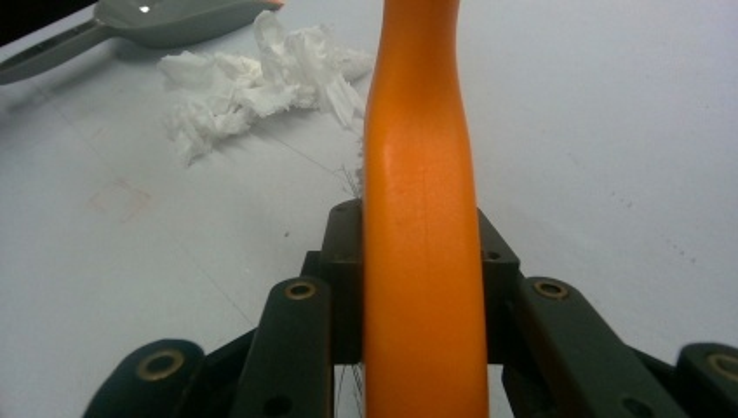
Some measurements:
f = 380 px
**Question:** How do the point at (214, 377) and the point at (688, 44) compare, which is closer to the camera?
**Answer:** the point at (214, 377)

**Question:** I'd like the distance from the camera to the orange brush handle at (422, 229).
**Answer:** 7.1 cm

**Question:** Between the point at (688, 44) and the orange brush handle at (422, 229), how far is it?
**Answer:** 29.4 cm

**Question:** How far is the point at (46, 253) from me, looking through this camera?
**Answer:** 23.8 cm

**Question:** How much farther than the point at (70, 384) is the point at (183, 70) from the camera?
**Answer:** 8.3 cm

